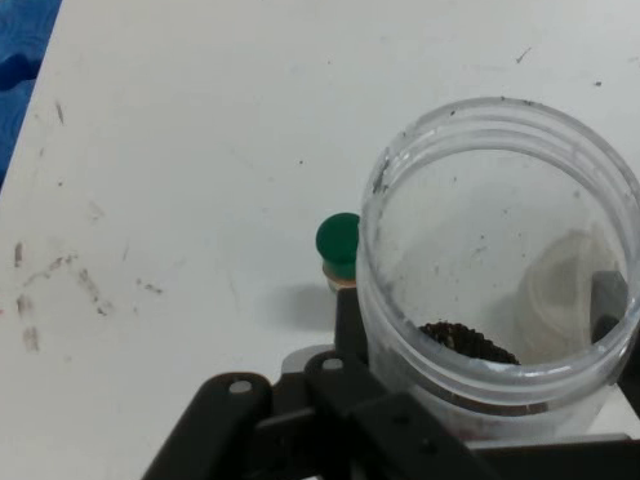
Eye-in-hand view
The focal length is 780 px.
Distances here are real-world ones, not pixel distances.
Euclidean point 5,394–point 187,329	5 in
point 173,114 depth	27 in
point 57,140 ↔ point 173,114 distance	4 in
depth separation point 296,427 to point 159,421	16 in
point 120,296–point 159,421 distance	4 in
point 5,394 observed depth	22 in
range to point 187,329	22 in
